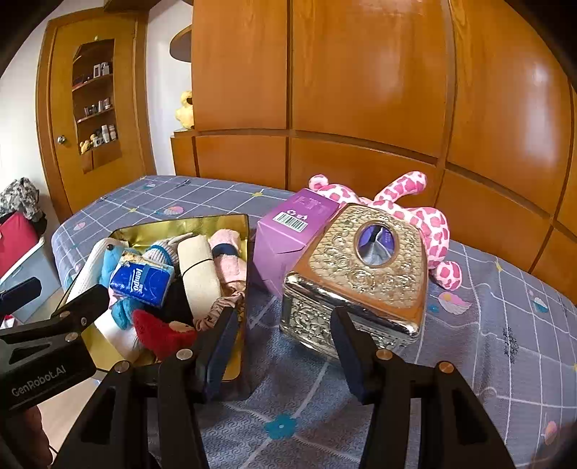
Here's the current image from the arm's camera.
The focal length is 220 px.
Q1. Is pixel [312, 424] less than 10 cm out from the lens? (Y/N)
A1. N

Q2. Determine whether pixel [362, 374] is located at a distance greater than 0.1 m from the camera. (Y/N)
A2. N

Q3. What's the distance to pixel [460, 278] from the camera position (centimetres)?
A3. about 27.3 cm

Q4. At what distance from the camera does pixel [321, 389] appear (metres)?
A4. about 0.180 m

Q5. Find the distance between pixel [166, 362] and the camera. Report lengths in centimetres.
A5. about 6.7 cm

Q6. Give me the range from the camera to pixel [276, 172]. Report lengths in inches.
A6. about 23.5 in

